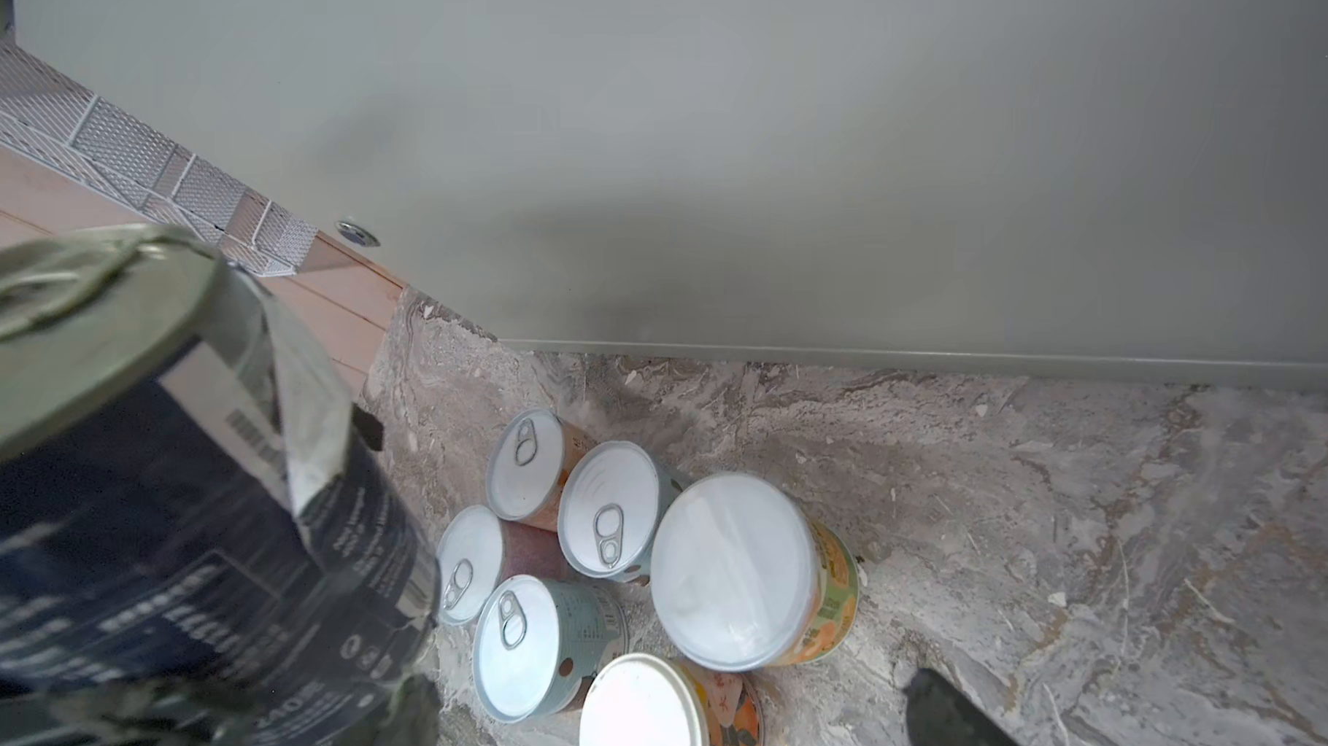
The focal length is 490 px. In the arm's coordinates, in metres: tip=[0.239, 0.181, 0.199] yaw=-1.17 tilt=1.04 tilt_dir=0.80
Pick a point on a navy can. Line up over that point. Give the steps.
Navy can: pixel (216, 548)
Where the gripper would land: (877, 681)
Offset right in the picture: about -0.062 m
Offset up in the picture: about 0.024 m
Picture right, in the arm's axes = (cos(yaw), sin(yaw)) = (cos(-1.17), sin(-1.17)) = (0.390, -0.921)
Picture up, in the arm's axes = (-sin(yaw), cos(yaw)) = (0.921, 0.390)
Move = offset right * picture right + offset up * picture up = -0.062 * (0.390, -0.921) + 0.024 * (0.921, 0.390) = (-0.002, 0.066) m
Target = tip + move = (0.239, 0.181) + (-0.002, 0.066) = (0.237, 0.247) m
Distance to move = sqrt((-0.002)^2 + 0.066^2) = 0.066 m
Already lined up (within 0.02 m)? 0.066 >= 0.02, so no
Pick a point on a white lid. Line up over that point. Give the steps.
White lid: pixel (732, 551)
Where the gripper would land: (877, 681)
Offset right in the picture: about -0.031 m
Offset up in the picture: about 0.047 m
Picture right, in the arm's axes = (cos(yaw), sin(yaw)) = (cos(-1.17), sin(-1.17)) = (0.390, -0.921)
Picture up, in the arm's axes = (-sin(yaw), cos(yaw)) = (0.921, 0.390)
Move = offset right * picture right + offset up * picture up = -0.031 * (0.390, -0.921) + 0.047 * (0.921, 0.390) = (0.031, 0.047) m
Target = tip + move = (0.239, 0.181) + (0.031, 0.047) = (0.270, 0.228) m
Distance to move = sqrt(0.031^2 + 0.047^2) = 0.056 m
Already lined up (within 0.02 m)? 0.056 >= 0.02, so no
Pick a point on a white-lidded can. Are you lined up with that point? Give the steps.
White-lidded can: pixel (551, 631)
Where the gripper would land: (877, 681)
Offset right in the picture: about -0.158 m
Offset up in the picture: about 0.025 m
Picture right, in the arm's axes = (cos(yaw), sin(yaw)) = (cos(-1.17), sin(-1.17)) = (0.390, -0.921)
Picture up, in the arm's axes = (-sin(yaw), cos(yaw)) = (0.921, 0.390)
Move = offset right * picture right + offset up * picture up = -0.158 * (0.390, -0.921) + 0.025 * (0.921, 0.390) = (-0.039, 0.155) m
Target = tip + move = (0.239, 0.181) + (-0.039, 0.155) = (0.200, 0.336) m
Distance to move = sqrt((-0.039)^2 + 0.155^2) = 0.160 m
Lined up (within 0.02 m)? 0.160 >= 0.02, so no
